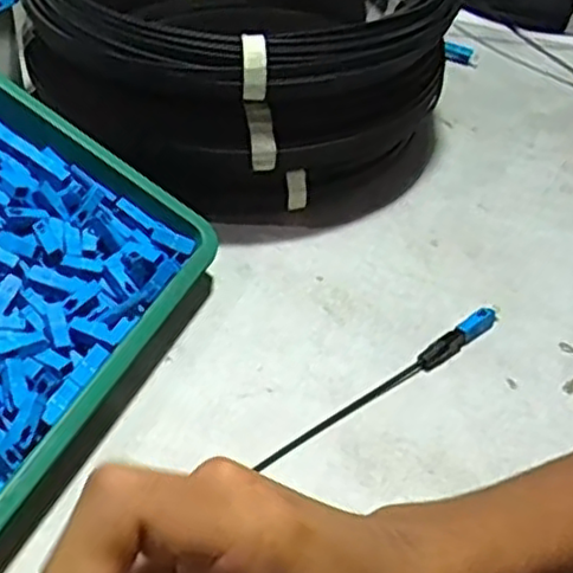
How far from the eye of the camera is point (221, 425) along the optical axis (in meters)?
0.399

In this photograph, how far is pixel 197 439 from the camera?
0.393 meters

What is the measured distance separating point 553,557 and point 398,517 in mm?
49

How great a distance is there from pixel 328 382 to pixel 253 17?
0.379 metres

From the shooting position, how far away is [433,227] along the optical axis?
520 mm

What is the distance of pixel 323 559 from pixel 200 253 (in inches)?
10.11

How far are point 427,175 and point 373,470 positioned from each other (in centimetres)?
25.0

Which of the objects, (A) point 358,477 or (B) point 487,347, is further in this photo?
(B) point 487,347

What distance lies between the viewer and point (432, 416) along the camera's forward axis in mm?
411

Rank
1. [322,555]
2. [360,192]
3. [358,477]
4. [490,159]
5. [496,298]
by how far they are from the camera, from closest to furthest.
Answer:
1. [322,555]
2. [358,477]
3. [496,298]
4. [360,192]
5. [490,159]

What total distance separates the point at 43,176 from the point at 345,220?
0.655 feet

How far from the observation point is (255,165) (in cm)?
46.8

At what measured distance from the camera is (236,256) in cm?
49.4

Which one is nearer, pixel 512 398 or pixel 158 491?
pixel 158 491

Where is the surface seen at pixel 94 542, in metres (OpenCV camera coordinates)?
(-0.044, 0.058, 0.180)

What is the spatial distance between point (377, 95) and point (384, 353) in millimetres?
161

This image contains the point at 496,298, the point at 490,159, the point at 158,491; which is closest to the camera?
the point at 158,491

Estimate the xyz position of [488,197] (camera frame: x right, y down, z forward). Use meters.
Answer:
(0.138, -0.062, 0.553)

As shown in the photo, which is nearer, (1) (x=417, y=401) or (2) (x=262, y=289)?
(1) (x=417, y=401)

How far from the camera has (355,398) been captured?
415mm

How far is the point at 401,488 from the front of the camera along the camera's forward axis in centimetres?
38.0

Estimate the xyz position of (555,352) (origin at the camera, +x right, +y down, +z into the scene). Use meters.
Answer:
(0.148, 0.036, 0.451)

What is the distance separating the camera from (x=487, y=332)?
453 mm
